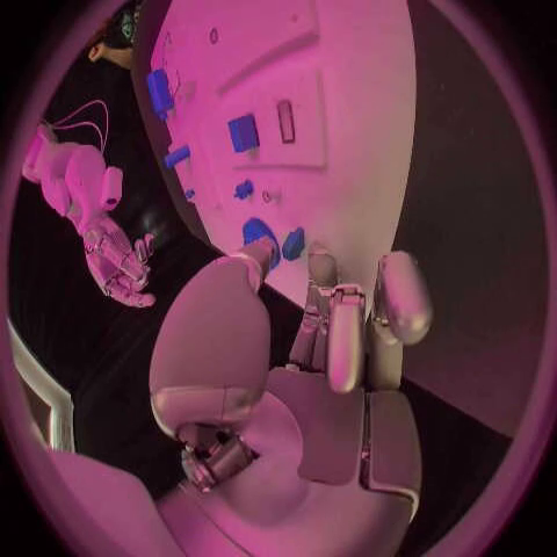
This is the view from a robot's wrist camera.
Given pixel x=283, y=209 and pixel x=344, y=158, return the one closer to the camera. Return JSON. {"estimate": "pixel x=344, y=158"}
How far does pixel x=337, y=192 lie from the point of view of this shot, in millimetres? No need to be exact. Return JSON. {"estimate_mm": 102}
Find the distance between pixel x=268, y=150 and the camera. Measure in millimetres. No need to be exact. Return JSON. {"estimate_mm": 110}
